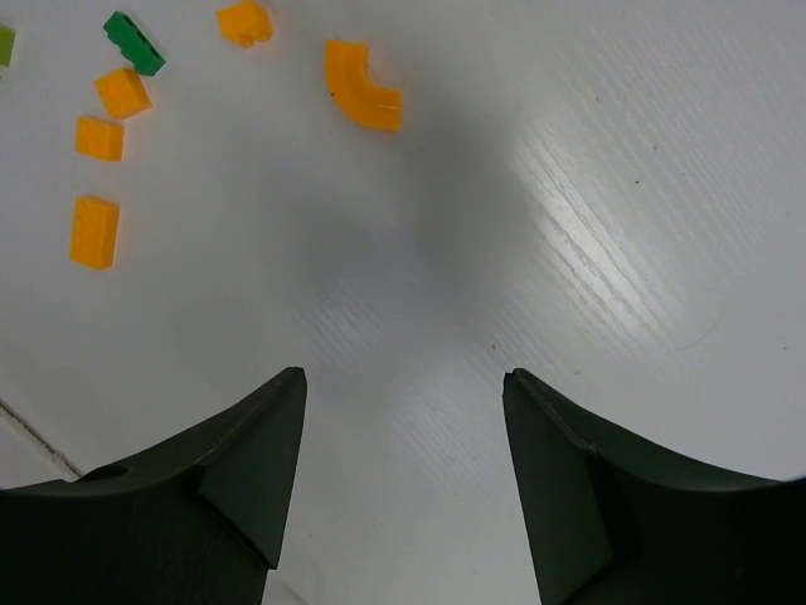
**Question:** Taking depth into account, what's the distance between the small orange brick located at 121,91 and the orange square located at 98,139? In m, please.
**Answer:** 0.024

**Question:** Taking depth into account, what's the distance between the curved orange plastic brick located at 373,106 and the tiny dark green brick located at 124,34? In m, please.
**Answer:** 0.110

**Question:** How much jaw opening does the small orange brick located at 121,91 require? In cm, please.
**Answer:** 1.8

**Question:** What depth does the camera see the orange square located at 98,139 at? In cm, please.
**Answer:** 21.8

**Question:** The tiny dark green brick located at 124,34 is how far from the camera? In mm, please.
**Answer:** 206

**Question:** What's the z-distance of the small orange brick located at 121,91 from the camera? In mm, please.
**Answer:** 212

